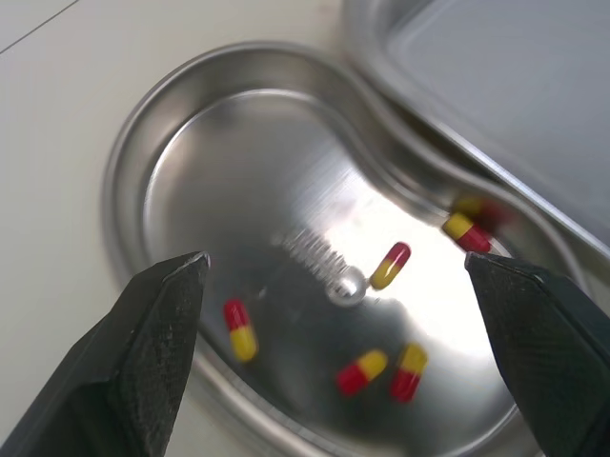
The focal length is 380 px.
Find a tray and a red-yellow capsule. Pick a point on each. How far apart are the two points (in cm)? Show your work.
Tray: pixel (261, 157), depth ≈ 16.9 cm
Red-yellow capsule: pixel (244, 343), depth ≈ 13.8 cm
Offset across the image ≈ 7.4 cm
Depth offset = 16.9 − 13.8 = 3.1 cm
Total distance = √(offset across the image² + depth offset²) = √(7.4² + 3.1²) = 8.0 cm
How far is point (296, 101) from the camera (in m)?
0.168
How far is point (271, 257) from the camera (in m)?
0.155
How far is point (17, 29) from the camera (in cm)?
20.9
